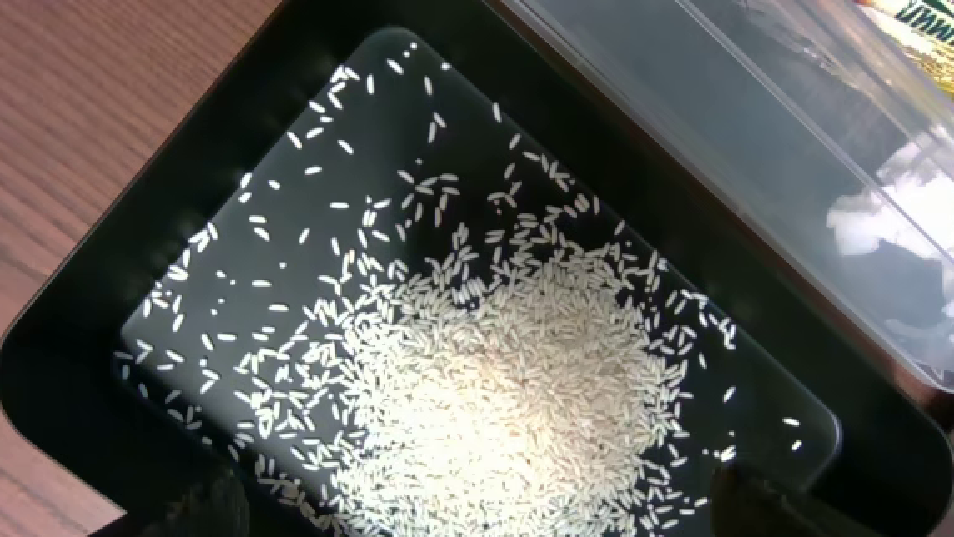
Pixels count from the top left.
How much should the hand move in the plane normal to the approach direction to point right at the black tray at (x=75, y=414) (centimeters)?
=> Left 14.0 centimeters, down 4.7 centimeters
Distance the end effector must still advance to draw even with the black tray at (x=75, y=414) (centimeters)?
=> About 8.1 centimeters
